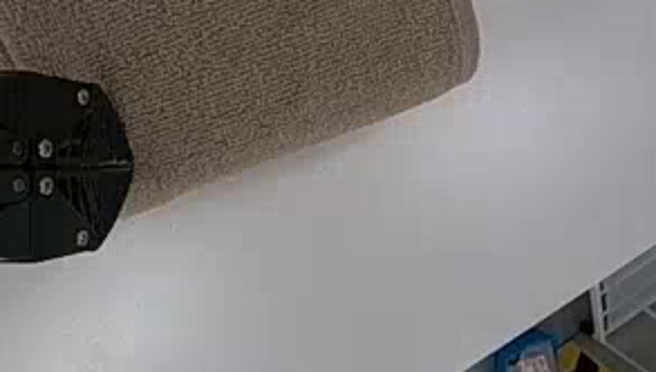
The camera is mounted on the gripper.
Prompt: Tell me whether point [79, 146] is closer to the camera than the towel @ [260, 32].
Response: yes

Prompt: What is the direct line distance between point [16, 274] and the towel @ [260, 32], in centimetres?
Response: 16.8 cm

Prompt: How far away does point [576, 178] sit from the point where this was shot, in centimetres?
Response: 36.9 cm

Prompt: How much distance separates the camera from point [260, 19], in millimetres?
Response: 206 mm

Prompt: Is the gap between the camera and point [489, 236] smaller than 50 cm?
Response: yes

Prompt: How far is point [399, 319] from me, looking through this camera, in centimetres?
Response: 35.6 cm

